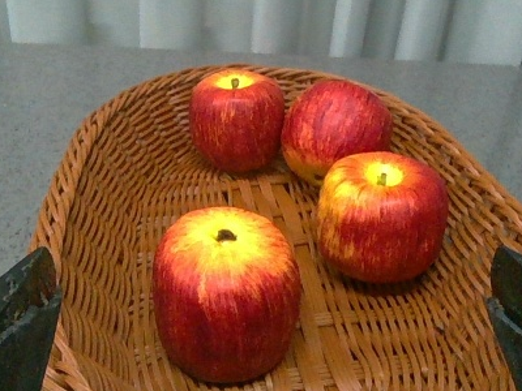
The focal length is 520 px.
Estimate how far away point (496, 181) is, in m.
0.287
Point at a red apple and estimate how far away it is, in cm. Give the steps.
Location: (225, 278)
Edge pixels: (227, 207), (227, 382)
Size in pixels = 382 - 207 = 175 px
Physical size ≈ 7.6 cm
Depth = focal length * physical size / size in pixels = 520 * 7.6 / 175 = 22.6 cm
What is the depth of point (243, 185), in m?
0.370
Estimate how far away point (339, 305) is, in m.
0.277
